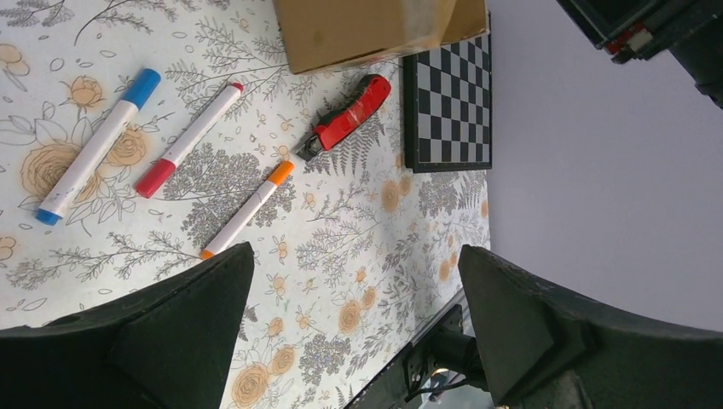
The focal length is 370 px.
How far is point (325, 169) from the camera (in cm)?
41.4
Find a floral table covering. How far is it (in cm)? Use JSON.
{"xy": [357, 233], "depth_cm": 46.3}
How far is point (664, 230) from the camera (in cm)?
65.8
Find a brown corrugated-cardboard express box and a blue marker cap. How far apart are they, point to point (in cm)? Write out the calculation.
Brown corrugated-cardboard express box: pixel (342, 33), depth ≈ 31.2 cm
Blue marker cap: pixel (136, 95), depth ≈ 25.1 cm
Gap in the image plane ≈ 15.6 cm
Depth gap = 31.2 - 25.1 = 6.1 cm
Straight-line distance = √(gap in the image plane² + depth gap²) = √(15.6² + 6.1²) = 16.8 cm
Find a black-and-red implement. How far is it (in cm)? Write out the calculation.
Location: (339, 123)
Edge pixels: (335, 110), (354, 129)
Span in pixels = √((354 - 335)² + (129 - 110)²) = 27 px
True span ≈ 3.1 cm
Distance from the camera = focal length · true span / span in pixels = 370 · 3.1 / 27 = 42.5 cm
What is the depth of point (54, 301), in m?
0.229
